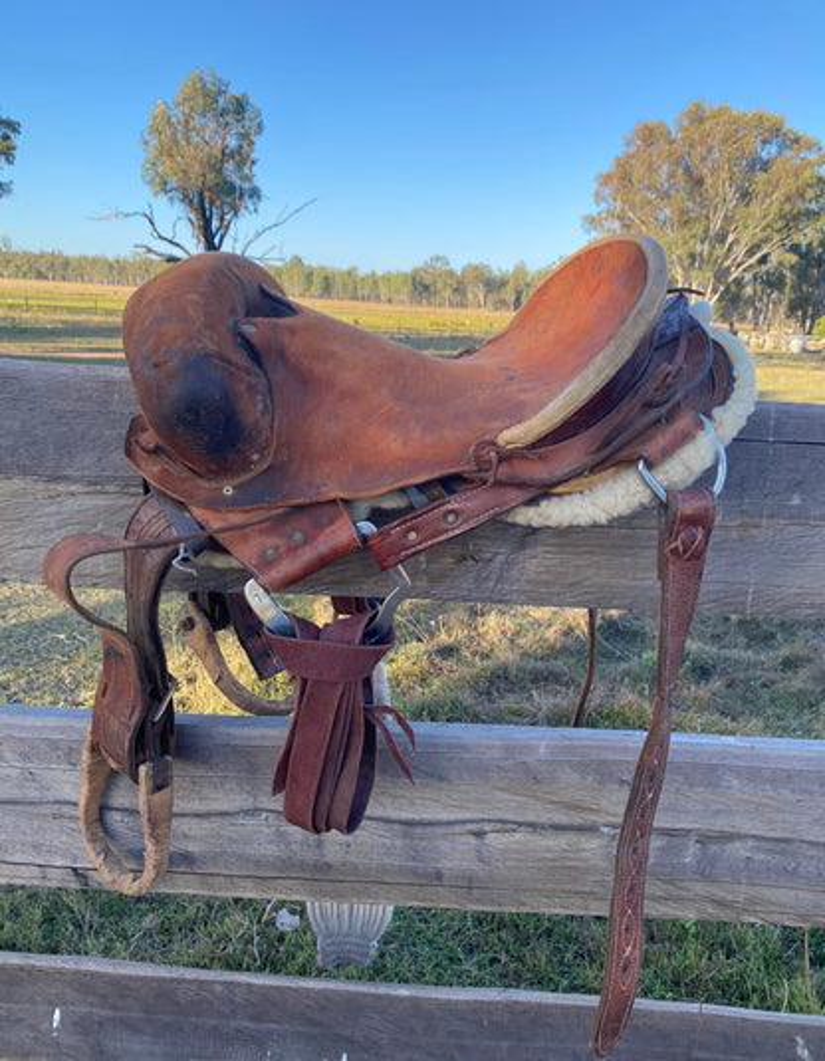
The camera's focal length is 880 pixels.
Estimate depth: the saddle seat.
A. 17.9 centimetres
B. 84.4 centimetres
C. 50.4 centimetres
D. 30.1 centimetres
B

What's the distance from my viewpoint to the saddle located at [397, 492]?
A. 153.4 centimetres
B. 83.7 centimetres
C. 281.2 centimetres
D. 515.6 centimetres
B

How far into the scene is the tooled leather strap located at [651, 758], counting from the camera?
A. 83.3 centimetres
B. 629.5 centimetres
C. 320.7 centimetres
D. 163.4 centimetres
A

So which is further, the point at [48, 423] or the point at [229, 371]?
A. the point at [48, 423]
B. the point at [229, 371]
A

Give me the direct distance from the saddle seat located at [361, 387] to the tooled leather strap located at [651, 758].
A. 97.1 centimetres
B. 44.9 centimetres
B

In the actual world, the point at [229, 371] is how far from the saddle located at [397, 492]?
A. 33.8 centimetres
B. 10.8 centimetres
C. 19.1 centimetres
D. 6.1 centimetres
C

please estimate depth for the point at [439, 385]
A. 411.2 centimetres
B. 145.7 centimetres
C. 86.7 centimetres
D. 244.8 centimetres
C

